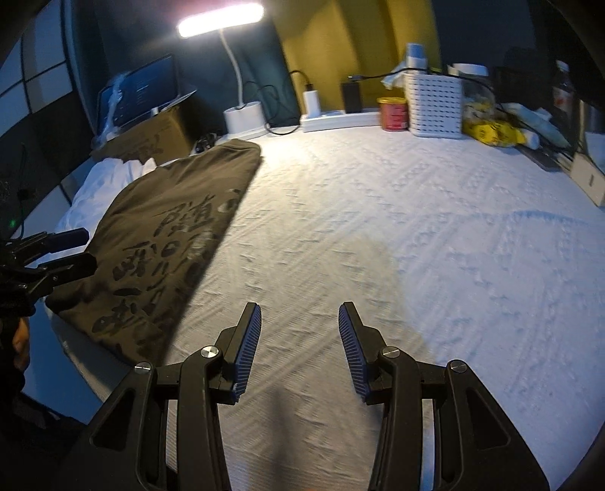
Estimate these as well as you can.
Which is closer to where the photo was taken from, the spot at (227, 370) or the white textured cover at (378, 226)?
The spot at (227, 370)

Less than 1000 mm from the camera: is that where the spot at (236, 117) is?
Yes

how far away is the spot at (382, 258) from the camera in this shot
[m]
Around 0.156 m

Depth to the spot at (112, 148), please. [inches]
Around 15.7 in

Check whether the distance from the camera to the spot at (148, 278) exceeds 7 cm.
Yes

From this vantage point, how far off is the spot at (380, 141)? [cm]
Around 33.3 cm

